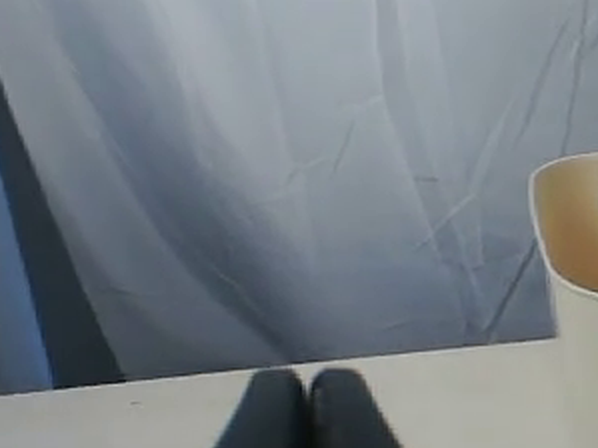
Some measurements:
Which one is more distant from the lens: pixel x=481, y=339 or pixel x=457, y=407?
=> pixel x=481, y=339
Find the depth of pixel x=431, y=43. (Unit: inches)
=> 33.0
Measure how far pixel x=481, y=339 and pixel x=351, y=277 are from each other. (Unit: inches)
=> 5.5
In three-dimensional space, how far apart are pixel x=457, y=407 and pixel x=415, y=337, in inches?
=> 10.5
Work out how far pixel x=415, y=337 is from the camera's viewpoint. (Unit: inches)
=> 38.1
Is the separation between pixel x=391, y=245 and the camera under 20 in?
=> No.
How far does the camera sit from pixel x=379, y=199, in inches?
=> 35.8
How far off is pixel x=379, y=199 from pixel x=431, y=43, in inches?
=> 6.1
